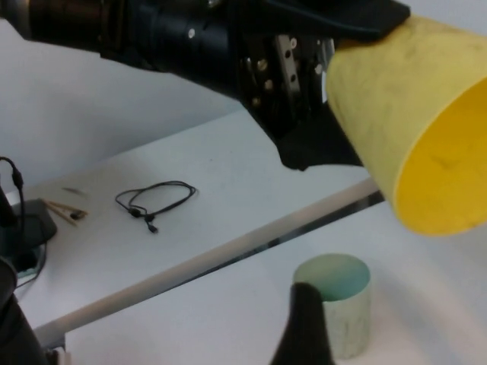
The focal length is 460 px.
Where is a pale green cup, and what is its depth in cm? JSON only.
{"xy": [340, 277], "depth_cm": 49.3}
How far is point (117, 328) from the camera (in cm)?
60.4
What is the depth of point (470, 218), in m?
0.18
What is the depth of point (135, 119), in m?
1.24
